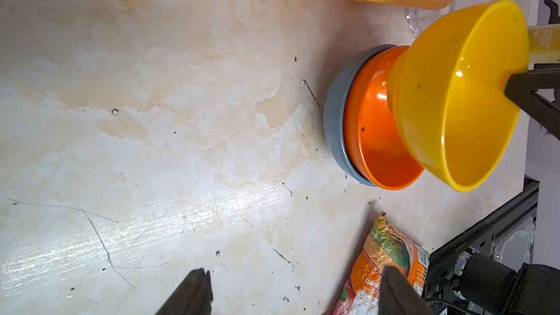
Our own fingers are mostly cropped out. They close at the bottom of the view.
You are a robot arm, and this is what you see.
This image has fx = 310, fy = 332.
Camera distance of the grey-blue bowl at x=336, y=95? -> The grey-blue bowl at x=336, y=95 sits about 0.247 meters away.
How big is the sideways gap from the hand to the grey-blue bowl at x=336, y=95, and which way? -> Roughly 0.041 meters to the right.
